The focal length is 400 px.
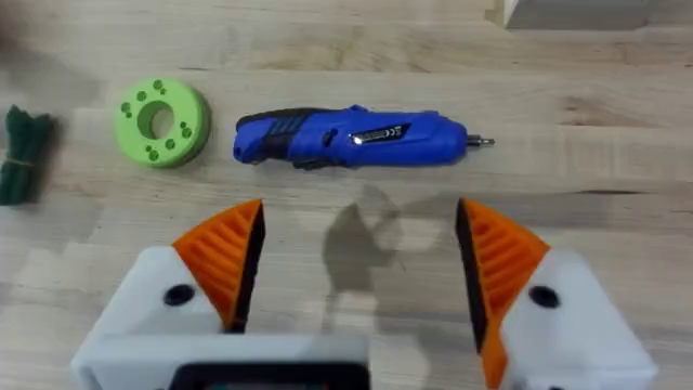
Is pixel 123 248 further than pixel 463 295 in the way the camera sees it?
Yes

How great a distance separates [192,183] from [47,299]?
187mm

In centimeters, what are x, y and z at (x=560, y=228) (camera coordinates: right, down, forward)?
(18.2, 3.4, 34.5)

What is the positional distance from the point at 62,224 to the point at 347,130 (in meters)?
0.308

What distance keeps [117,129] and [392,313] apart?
31.2 cm

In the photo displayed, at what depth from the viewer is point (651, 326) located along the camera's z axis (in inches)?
12.97

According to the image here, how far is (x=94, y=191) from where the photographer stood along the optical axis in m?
0.398

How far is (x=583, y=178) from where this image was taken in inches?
13.65

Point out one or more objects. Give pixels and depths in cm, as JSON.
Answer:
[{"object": "vegetable", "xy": [22, 152], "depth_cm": 39.2}, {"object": "disc", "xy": [162, 122], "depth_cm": 39.5}]

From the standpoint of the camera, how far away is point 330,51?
38.4 centimetres

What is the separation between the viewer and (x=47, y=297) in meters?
0.394

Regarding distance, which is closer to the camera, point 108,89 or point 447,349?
point 447,349

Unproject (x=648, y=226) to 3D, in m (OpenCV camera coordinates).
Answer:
(0.252, 0.033, 0.337)

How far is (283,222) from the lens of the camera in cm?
37.4

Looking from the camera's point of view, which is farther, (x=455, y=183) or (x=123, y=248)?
(x=123, y=248)

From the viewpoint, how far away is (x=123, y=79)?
0.407m

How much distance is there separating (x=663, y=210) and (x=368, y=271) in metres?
0.257

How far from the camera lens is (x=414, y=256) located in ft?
1.171
